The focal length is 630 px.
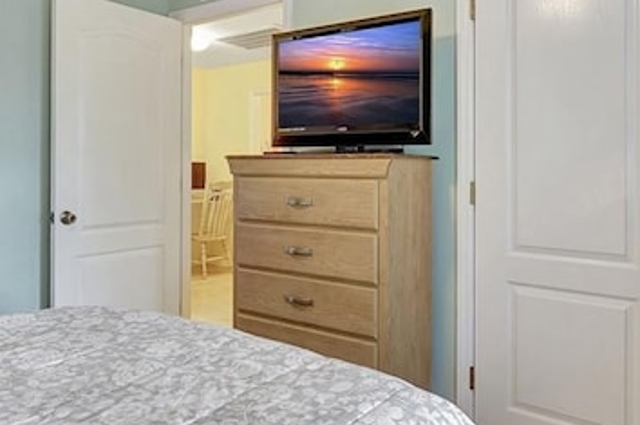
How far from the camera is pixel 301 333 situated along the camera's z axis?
2.58 meters

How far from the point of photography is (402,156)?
2422mm

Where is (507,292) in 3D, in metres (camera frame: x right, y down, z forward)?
(0.75, 0.32, 2.56)

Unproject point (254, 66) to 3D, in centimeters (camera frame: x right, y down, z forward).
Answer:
(-80, -173, 761)

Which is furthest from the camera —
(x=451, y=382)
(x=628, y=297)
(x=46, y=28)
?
(x=46, y=28)

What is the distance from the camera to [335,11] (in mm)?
3078

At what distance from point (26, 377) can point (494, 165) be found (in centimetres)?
196

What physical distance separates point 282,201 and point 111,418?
1699 mm

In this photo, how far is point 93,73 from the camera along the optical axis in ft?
10.6

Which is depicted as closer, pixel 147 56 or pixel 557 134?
pixel 557 134

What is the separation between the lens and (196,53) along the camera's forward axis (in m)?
6.96

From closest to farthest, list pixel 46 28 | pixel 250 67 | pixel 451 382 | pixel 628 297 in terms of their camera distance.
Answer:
1. pixel 628 297
2. pixel 451 382
3. pixel 46 28
4. pixel 250 67

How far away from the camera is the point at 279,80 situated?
2915 mm

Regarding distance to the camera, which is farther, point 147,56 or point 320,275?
point 147,56

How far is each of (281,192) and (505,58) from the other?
102 centimetres

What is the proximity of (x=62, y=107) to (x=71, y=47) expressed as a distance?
306 millimetres

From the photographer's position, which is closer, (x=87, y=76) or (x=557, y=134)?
(x=557, y=134)

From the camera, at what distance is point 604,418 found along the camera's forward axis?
91.2 inches

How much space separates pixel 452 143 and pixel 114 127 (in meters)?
1.78

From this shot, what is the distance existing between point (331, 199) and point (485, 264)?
2.29 ft

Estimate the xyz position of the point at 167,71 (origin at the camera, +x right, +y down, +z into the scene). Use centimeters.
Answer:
(-88, -80, 362)

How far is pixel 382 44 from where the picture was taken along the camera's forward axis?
8.56 feet

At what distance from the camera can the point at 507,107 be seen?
254 centimetres
